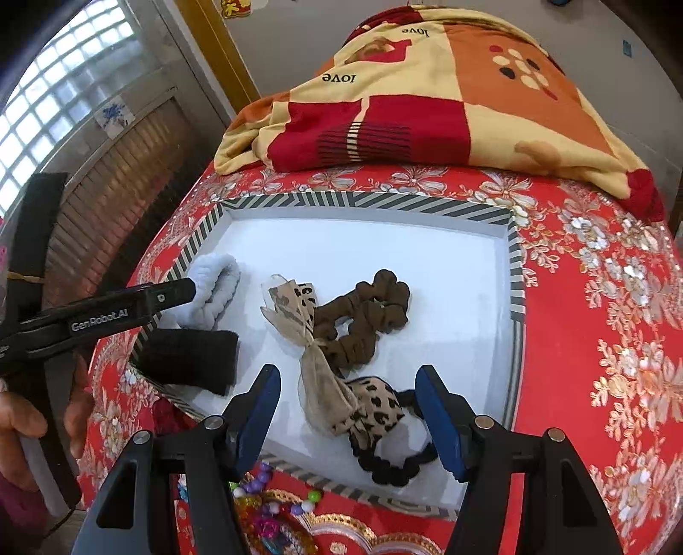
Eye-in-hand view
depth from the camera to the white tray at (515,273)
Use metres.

Approximately 0.163 m.

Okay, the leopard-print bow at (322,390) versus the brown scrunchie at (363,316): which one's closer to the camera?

The leopard-print bow is nearer.

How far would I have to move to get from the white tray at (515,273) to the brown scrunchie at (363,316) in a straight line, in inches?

I'd say 4.6 in.

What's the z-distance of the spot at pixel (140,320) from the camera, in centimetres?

11.2 cm or so.

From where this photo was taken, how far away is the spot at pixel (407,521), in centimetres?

Somewhere near 12.6 cm.

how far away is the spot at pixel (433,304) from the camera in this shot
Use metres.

It's roughly 0.195 m from the lens.

